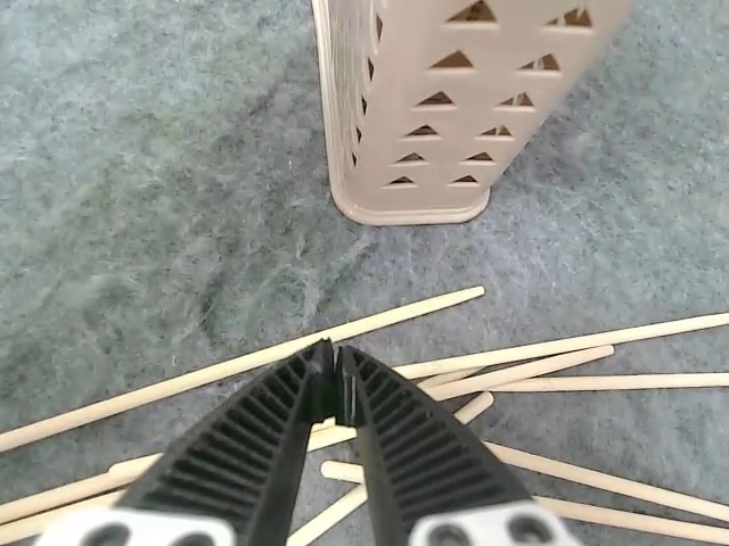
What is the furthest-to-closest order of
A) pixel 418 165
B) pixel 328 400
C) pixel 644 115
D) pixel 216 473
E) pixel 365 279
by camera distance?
pixel 644 115, pixel 365 279, pixel 418 165, pixel 328 400, pixel 216 473

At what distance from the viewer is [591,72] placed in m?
0.278

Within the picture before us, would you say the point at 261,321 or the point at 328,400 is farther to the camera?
the point at 261,321

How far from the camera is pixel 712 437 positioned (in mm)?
215

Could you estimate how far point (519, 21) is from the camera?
5.01 inches

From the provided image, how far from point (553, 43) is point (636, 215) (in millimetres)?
144

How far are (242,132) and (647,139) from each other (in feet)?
0.667

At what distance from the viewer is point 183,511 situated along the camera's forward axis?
80mm

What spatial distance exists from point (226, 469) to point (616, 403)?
18.3 cm

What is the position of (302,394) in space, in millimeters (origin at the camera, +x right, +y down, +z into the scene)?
(-12, 27, 110)

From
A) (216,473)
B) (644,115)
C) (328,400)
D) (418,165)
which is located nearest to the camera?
(216,473)

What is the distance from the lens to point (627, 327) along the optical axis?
0.228 metres

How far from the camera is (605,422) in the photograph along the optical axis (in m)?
0.212

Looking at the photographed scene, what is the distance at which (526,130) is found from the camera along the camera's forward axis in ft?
0.574

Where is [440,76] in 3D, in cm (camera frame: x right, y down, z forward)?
(2.3, -5.3, 14.4)

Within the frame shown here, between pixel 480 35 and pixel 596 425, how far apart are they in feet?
0.529

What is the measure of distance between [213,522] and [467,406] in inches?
5.71

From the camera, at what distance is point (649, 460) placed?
0.209 metres

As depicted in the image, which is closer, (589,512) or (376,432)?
(376,432)

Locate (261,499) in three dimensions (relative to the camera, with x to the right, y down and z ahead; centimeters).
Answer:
(-1.5, 3.7, 8.3)

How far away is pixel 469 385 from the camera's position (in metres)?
0.205

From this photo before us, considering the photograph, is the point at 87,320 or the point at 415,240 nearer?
the point at 87,320

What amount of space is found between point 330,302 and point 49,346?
104 millimetres
